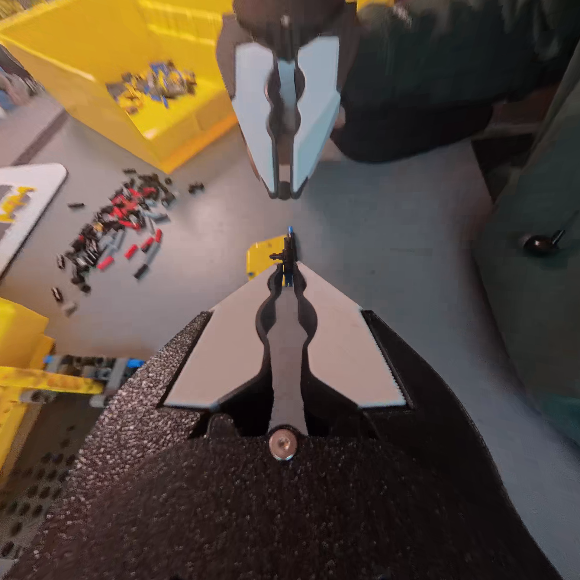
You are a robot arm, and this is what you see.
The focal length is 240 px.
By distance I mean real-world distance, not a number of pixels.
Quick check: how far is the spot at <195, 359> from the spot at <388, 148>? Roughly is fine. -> approx. 29 centimetres
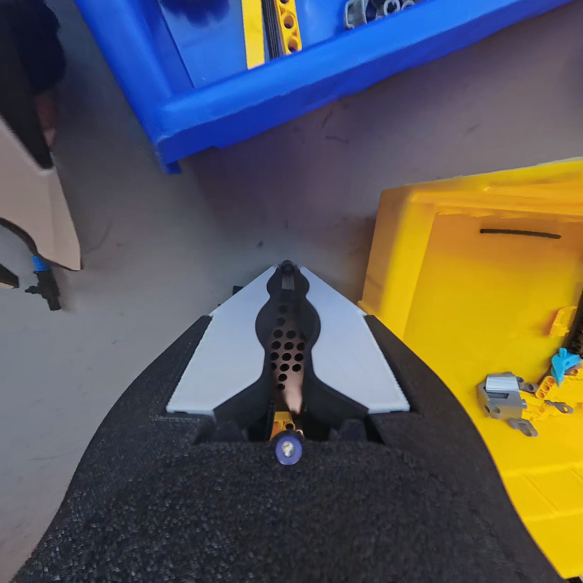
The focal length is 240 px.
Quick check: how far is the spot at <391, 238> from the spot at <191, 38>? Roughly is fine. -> approx. 13 centimetres
